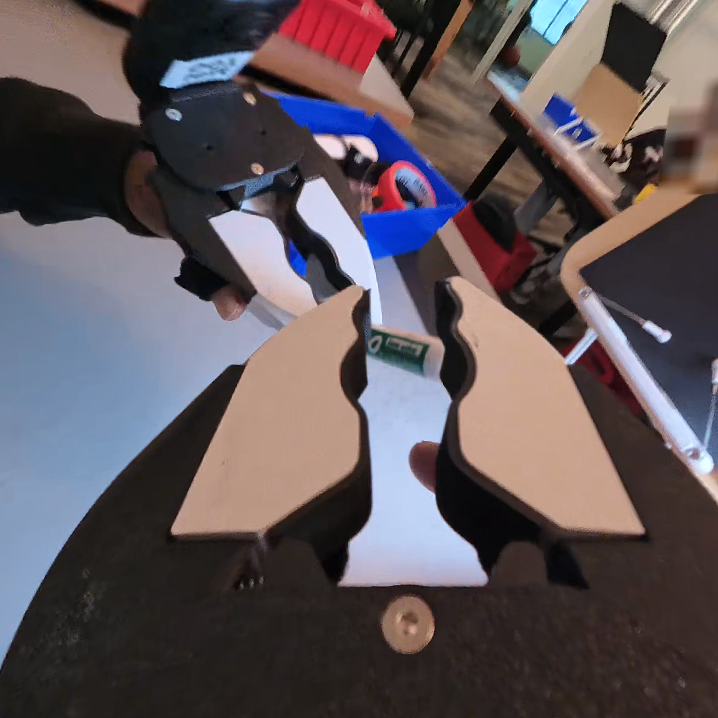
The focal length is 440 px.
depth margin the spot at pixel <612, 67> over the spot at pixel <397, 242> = 1.08m.
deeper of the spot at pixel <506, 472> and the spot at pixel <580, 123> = The spot at pixel <580, 123>.
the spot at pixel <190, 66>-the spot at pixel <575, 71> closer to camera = The spot at pixel <190, 66>.
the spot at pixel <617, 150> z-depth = 2.26m.
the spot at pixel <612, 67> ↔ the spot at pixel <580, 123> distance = 0.26m.
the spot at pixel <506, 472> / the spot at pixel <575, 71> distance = 5.89m.
